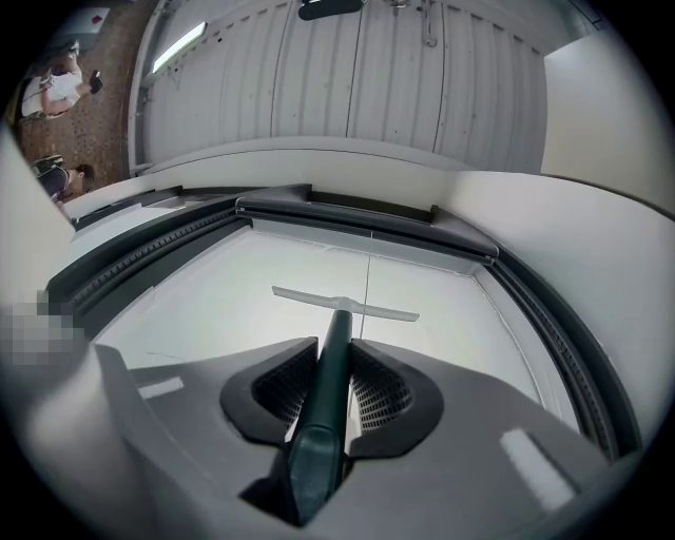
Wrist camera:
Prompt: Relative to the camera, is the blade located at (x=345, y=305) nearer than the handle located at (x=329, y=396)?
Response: no

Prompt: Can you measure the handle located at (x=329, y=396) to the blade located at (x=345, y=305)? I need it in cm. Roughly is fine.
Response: 10 cm

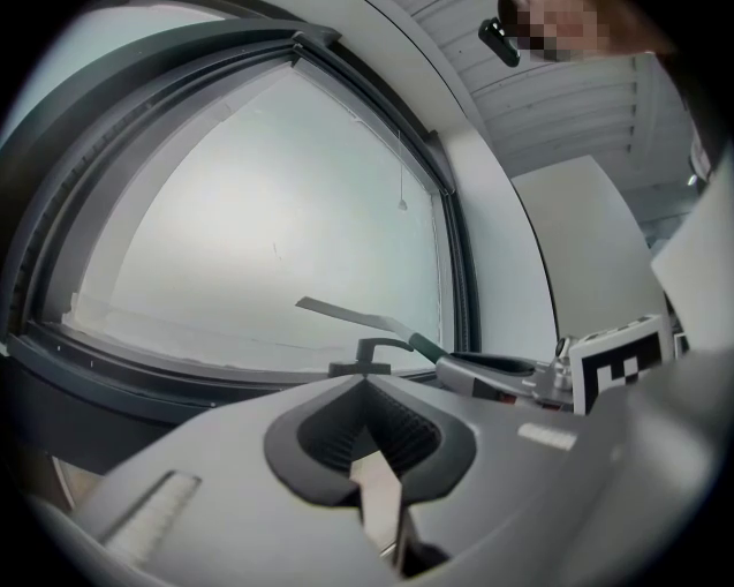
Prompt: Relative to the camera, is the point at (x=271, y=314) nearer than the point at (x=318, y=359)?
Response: yes

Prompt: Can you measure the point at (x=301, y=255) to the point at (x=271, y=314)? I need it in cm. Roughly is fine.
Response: 9 cm

